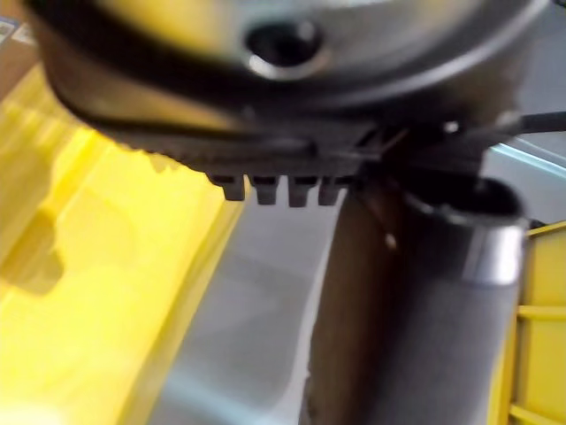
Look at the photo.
Which is closer: pixel (20, 214), pixel (340, 223)? Use a full sentence. Weighing pixel (20, 214) against pixel (340, 223) for camera distance, the nearer is pixel (340, 223).
In this picture, how far from the camera is pixel (27, 44)? Round it. Use a full sentence. As far as I can tell, pixel (27, 44) is 5in from the camera.
Please report the distance between the lens and pixel (17, 171). Round it. Use a full sentence. Looking through the camera, pixel (17, 171) is about 4in away.
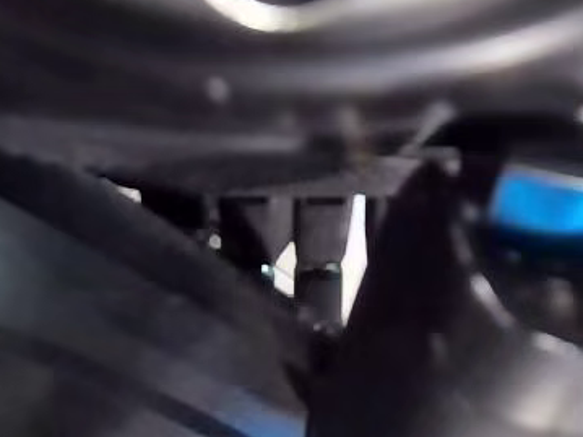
Which is closer: pixel (8, 125), pixel (10, 197)? Use a full sentence. Weighing pixel (8, 125) against pixel (10, 197) for camera distance, the nearer is pixel (8, 125).
In this picture, how far from the camera is pixel (107, 283)? Round it. Use a full sentence. As far as I can tell, pixel (107, 283) is 4in from the camera.
Please report the distance between the lens and pixel (283, 354). Round it. Use a full sentence. Looking through the camera, pixel (283, 354) is about 4in away.
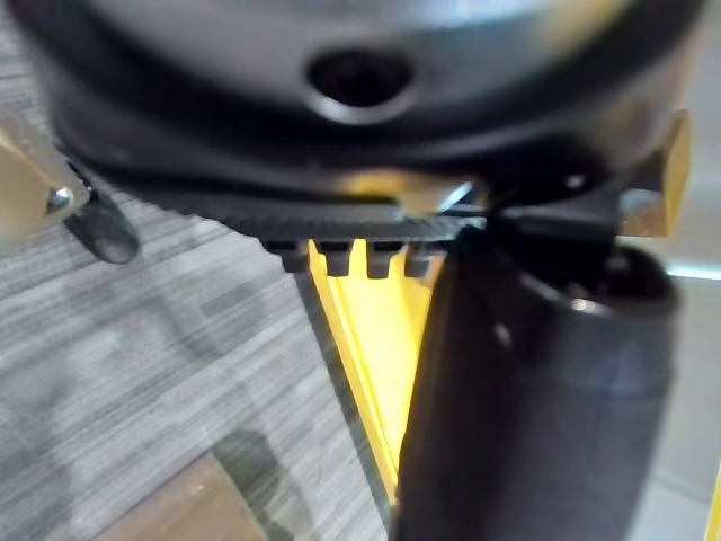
Which is closer: pixel (691, 64), pixel (206, 231)? Use a full sentence. Weighing pixel (691, 64) against pixel (206, 231) for camera distance, the nearer is pixel (691, 64).
In this picture, how far from the camera is pixel (41, 520)? Round it. Use a full sentence. As far as I can tell, pixel (41, 520) is 21in from the camera.
Please report the distance between the lens and pixel (44, 384). Round it. Use a full sentence. Looking through the camera, pixel (44, 384) is about 21in away.
